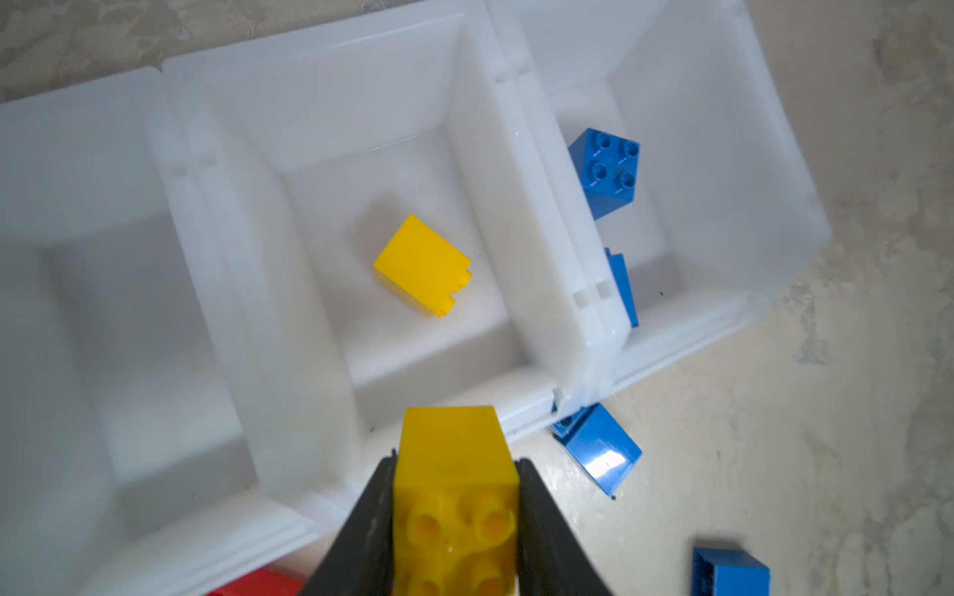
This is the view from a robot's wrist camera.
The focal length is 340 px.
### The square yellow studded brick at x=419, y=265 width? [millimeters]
39 millimeters

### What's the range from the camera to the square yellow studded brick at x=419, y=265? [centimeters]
16.3 centimeters

